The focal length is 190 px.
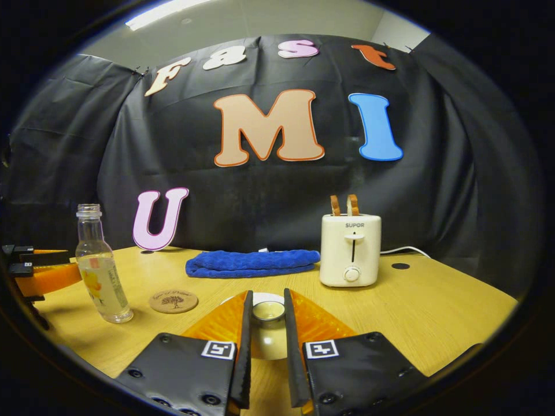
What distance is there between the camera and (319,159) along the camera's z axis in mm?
603

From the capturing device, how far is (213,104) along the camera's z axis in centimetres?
65.0

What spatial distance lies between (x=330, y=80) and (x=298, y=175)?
1.678ft

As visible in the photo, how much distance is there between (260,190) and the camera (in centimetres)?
65.3

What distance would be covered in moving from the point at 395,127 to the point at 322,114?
0.284 meters

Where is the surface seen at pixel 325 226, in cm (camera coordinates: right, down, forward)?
(10.3, 4.4, 38.4)

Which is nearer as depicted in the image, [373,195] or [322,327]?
[322,327]

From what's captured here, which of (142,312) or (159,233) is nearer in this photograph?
(142,312)

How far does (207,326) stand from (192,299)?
0.860ft

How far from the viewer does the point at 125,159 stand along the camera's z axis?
0.755m

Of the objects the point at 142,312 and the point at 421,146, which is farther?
the point at 421,146

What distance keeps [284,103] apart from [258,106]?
10.5 centimetres

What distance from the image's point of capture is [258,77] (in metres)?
0.628

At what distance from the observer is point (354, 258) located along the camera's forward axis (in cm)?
33.9

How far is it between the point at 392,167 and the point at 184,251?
0.879 meters

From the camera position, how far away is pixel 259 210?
26.20 inches

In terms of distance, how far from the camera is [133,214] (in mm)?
744

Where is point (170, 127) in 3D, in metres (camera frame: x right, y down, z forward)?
(-0.503, -0.437, 0.697)

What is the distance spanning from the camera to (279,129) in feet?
2.011

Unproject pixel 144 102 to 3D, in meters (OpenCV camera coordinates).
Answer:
(-0.809, -0.753, 0.739)

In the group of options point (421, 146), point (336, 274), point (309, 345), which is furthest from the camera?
point (421, 146)

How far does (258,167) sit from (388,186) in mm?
457

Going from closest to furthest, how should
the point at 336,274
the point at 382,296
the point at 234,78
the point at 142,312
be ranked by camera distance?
the point at 142,312
the point at 382,296
the point at 336,274
the point at 234,78
